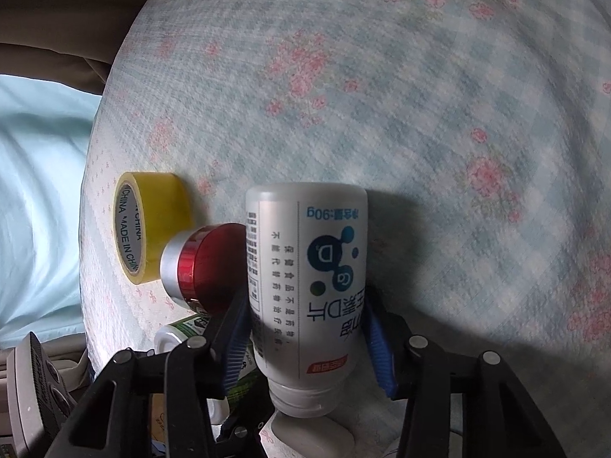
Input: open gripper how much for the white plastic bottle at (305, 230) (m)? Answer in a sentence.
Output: A grasp on the white plastic bottle at (305, 230) requires a jaw opening of about 0.044 meters.
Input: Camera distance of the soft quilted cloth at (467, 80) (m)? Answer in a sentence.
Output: From where the picture was taken, the soft quilted cloth at (467, 80) is about 0.076 meters away.
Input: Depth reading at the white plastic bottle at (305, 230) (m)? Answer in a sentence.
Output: Relative to the camera, the white plastic bottle at (305, 230) sits at a depth of 0.082 meters.
